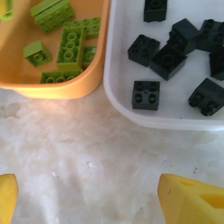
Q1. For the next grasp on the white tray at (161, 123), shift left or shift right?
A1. Right.

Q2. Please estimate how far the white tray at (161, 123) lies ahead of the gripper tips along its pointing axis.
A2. 76 millimetres.

